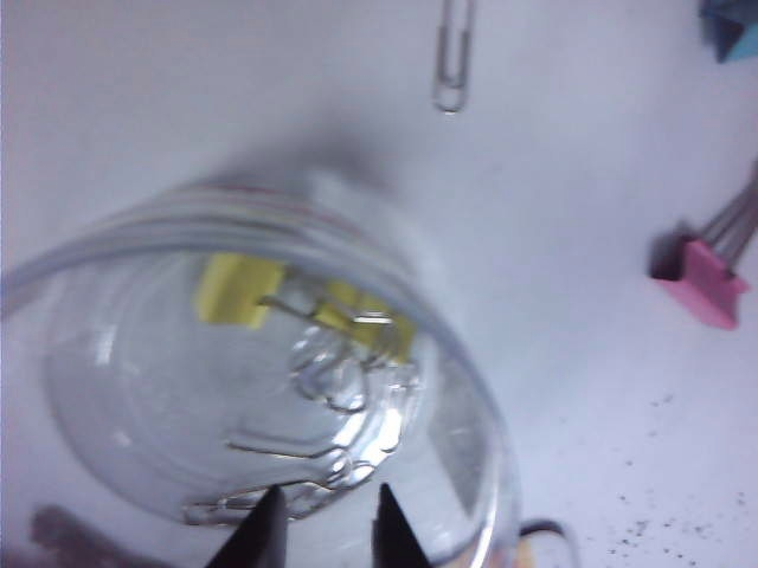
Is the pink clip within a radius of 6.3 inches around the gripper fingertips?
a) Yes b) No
a) Yes

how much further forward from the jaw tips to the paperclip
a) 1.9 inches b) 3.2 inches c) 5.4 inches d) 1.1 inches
b) 3.2 inches

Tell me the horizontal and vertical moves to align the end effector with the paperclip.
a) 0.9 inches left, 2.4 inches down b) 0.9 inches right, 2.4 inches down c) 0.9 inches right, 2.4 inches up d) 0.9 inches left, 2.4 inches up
c) 0.9 inches right, 2.4 inches up

